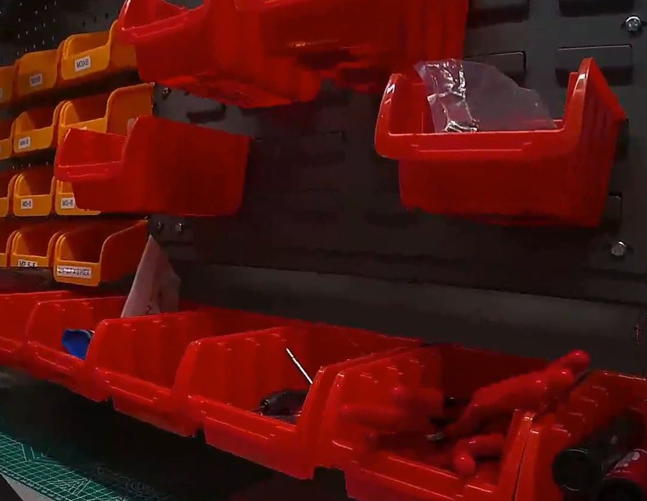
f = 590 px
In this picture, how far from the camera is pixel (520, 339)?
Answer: 17.7 inches.
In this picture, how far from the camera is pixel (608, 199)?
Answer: 16.4 inches.
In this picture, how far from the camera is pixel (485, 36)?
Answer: 18.5 inches.
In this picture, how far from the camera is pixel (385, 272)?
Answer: 19.9 inches.
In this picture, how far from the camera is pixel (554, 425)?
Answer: 11.0 inches.
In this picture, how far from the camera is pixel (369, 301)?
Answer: 20.4 inches.
